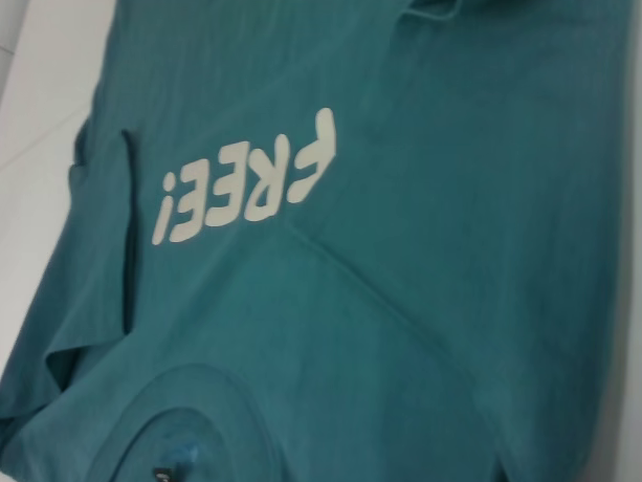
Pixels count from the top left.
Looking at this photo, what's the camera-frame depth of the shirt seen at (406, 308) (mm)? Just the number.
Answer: 257
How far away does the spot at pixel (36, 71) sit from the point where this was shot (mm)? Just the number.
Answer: 817
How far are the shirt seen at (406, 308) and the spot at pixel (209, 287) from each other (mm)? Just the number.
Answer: 146
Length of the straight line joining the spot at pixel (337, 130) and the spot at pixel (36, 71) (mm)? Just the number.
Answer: 631
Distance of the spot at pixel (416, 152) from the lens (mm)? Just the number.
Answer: 281
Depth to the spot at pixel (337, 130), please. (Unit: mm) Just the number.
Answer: 328
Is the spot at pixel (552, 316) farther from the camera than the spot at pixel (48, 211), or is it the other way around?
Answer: spot at pixel (48, 211)
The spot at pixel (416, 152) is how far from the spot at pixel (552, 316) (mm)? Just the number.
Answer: 99
